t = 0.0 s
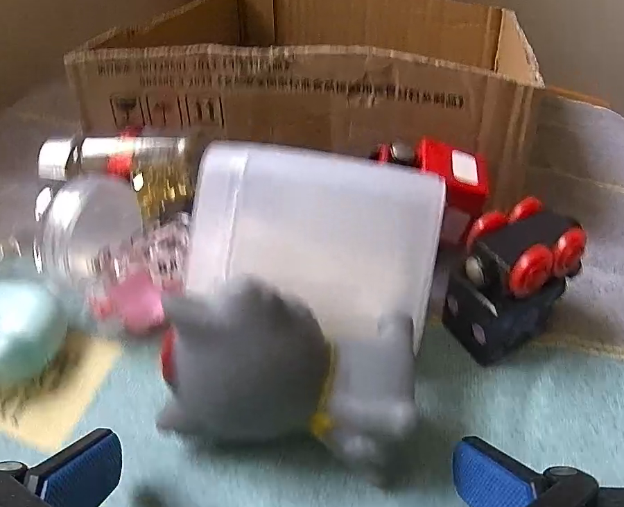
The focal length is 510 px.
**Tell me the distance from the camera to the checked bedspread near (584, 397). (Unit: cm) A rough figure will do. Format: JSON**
{"estimate_cm": 17}

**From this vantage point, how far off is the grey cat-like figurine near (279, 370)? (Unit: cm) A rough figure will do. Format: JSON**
{"estimate_cm": 13}

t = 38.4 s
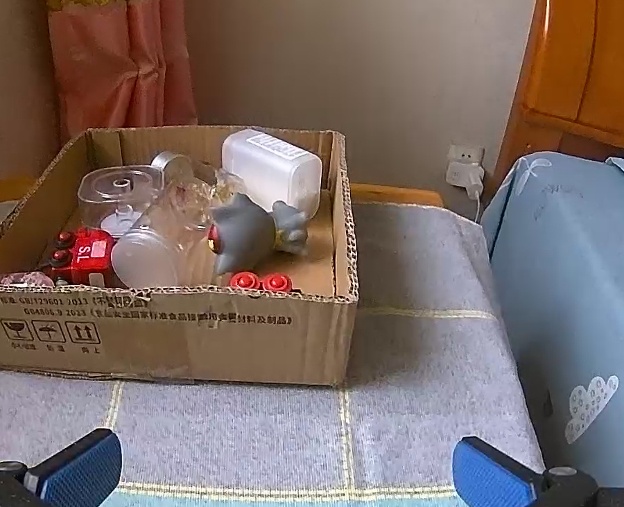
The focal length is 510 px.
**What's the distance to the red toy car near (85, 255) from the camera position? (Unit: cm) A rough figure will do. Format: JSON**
{"estimate_cm": 35}

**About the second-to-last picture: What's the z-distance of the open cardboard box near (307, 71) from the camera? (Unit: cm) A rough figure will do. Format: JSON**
{"estimate_cm": 23}

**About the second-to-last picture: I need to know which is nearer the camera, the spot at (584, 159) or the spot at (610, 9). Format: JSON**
{"estimate": "spot at (584, 159)"}

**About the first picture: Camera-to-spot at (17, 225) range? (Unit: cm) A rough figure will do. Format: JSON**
{"estimate_cm": 26}

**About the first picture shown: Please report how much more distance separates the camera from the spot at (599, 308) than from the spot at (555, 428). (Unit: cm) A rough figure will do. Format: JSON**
{"estimate_cm": 5}

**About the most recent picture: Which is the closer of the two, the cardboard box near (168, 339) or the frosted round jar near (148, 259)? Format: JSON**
{"estimate": "cardboard box"}

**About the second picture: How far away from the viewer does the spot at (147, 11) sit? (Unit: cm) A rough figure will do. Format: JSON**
{"estimate_cm": 73}

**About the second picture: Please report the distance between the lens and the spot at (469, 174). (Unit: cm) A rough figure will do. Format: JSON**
{"estimate_cm": 120}

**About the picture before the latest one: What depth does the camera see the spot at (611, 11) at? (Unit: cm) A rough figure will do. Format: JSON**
{"estimate_cm": 87}

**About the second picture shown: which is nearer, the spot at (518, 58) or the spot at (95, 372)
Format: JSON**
{"estimate": "spot at (95, 372)"}

